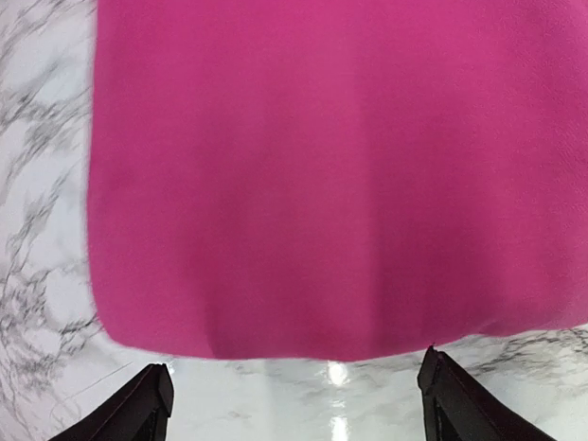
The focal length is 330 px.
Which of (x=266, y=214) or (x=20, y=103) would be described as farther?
(x=20, y=103)

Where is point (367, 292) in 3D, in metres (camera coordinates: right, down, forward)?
(0.034, 0.034, 0.147)

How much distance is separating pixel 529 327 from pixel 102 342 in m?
0.269

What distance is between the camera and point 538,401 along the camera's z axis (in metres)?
0.135

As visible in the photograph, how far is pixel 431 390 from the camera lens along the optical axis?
9.0 centimetres

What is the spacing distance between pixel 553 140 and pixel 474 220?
0.194 ft

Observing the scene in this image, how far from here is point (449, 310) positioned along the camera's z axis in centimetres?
14.0

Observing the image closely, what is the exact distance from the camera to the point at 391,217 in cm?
14.1

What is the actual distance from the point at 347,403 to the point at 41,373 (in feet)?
0.936

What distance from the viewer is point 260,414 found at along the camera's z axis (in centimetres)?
17.2

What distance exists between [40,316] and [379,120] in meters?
0.297

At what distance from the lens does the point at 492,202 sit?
0.133 meters

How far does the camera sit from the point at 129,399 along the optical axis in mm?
68

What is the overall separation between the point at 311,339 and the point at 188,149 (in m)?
0.113

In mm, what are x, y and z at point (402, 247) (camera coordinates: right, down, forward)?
(49, 12, 142)

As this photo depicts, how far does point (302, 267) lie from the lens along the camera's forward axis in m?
0.151

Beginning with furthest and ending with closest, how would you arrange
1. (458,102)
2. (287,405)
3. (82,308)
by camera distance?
(82,308)
(287,405)
(458,102)

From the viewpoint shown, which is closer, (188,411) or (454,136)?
(454,136)

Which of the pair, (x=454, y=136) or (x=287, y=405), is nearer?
(x=454, y=136)

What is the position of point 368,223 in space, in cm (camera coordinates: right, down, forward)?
(3.3, 0.1, 14.3)

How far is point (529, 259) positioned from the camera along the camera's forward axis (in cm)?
13.0

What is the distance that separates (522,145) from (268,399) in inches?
7.52

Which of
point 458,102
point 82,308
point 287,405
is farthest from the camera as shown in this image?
point 82,308
